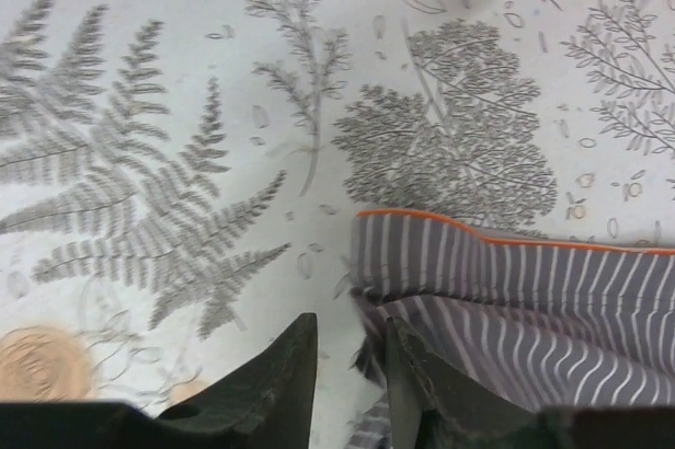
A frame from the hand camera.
Input: Side of the grey striped underwear with respect to the end effector: left or right?
Output: Right.
Input: Quick check: fingertips to the grey striped underwear, along the approach axis, how far in centimetres?
Output: ~2.5 cm.
